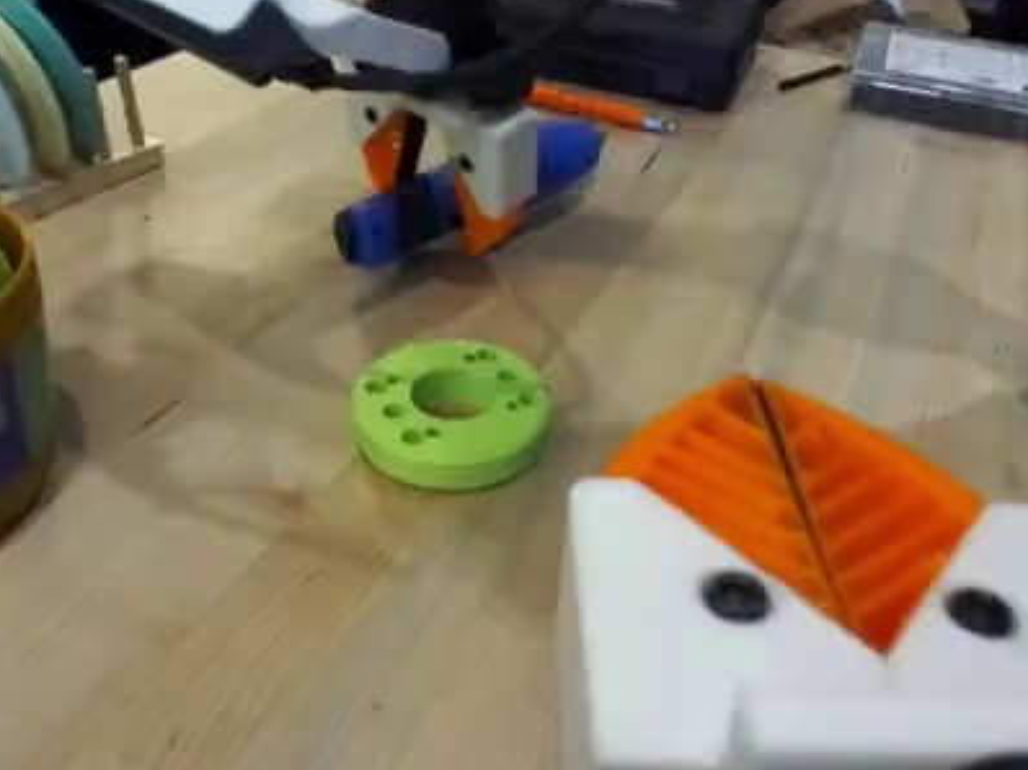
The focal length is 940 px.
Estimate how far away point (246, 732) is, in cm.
30.4
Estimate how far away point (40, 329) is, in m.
0.352
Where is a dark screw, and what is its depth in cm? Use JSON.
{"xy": [734, 593], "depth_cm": 11.5}
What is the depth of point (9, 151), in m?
0.534
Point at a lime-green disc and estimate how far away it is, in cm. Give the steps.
Position in the image: (448, 396)
Edge pixels: (355, 416), (548, 416)
Span in the image = 548 - 355 = 193 px
Physical span ≈ 8.4 cm
Depth = focal length · physical span / span in the image = 940 · 8.4 / 193 = 40.9 cm
